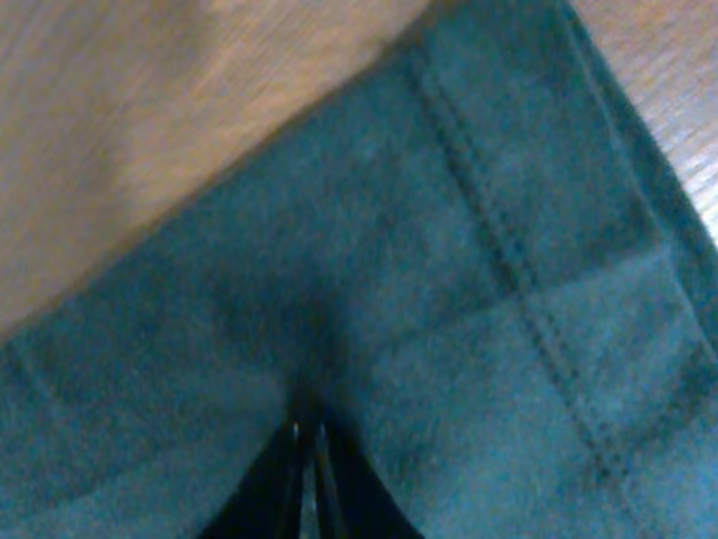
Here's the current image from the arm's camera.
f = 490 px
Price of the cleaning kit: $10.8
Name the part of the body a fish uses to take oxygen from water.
A fish uses its gills to take oxygen from water.
What is the depth value of the spot at (83, 363) in centimeters? Leave out the unit.
10.0
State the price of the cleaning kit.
$10.8
Can you tell if the fabric at (283, 300) is more than 5 cm away from the camera?
yes
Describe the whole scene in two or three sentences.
A blue-green cloth fills most of the view, with creases and a line of stitching running along its right side. It lies on a brown surface that looks like wood, visible in the upper corners. Dark pointed gripper tips reach in from the bottom edge, and the image is slightly blurry.
Where along the depth axis is the spot at (376, 57), counting from the camera in centimeters? Leave out the unit.
8.3
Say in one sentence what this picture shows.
A close-up of a teal piece of cloth with a stitched seam lying on a brown, wood-like surface, with dark gripper tips at the bottom edge.
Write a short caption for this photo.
Gripper over a teal cloth
What's the length of the vector from the fabric at (283, 300) to the spot at (171, 93) in centimeters? Leave out the unit.
4.4
